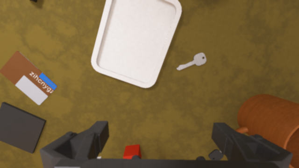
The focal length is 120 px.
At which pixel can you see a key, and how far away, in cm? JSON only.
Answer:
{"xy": [195, 61], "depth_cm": 21.2}

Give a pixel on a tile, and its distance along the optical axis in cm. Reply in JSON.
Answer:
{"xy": [20, 128], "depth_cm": 23.7}

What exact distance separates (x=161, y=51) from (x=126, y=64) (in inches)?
2.47

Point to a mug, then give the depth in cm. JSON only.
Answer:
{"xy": [272, 122], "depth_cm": 17.4}

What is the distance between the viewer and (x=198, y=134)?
0.808 ft

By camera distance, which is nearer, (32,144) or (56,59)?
(56,59)

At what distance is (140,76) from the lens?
0.716 feet

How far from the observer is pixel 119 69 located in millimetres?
215

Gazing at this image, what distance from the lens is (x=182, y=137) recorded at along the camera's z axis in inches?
9.73

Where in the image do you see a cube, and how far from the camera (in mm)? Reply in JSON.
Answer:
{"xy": [131, 151], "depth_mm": 234}

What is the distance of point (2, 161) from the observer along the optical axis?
0.258m

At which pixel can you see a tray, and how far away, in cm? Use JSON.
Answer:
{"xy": [135, 39], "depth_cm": 20.5}

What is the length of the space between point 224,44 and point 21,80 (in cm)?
36.0

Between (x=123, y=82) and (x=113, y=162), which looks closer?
(x=113, y=162)

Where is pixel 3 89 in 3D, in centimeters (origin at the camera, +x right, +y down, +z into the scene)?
(-26.5, 1.0, 22.6)

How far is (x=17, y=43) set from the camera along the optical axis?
20.9 centimetres

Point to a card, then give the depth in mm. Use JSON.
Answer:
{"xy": [28, 78], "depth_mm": 220}

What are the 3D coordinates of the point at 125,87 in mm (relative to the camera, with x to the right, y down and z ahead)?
(-43, 7, 226)

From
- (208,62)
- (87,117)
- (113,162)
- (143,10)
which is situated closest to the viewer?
(113,162)

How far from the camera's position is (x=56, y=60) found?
215 mm

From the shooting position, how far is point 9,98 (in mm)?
229

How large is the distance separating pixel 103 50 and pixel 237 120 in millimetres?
278

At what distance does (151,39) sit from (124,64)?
2.48 inches
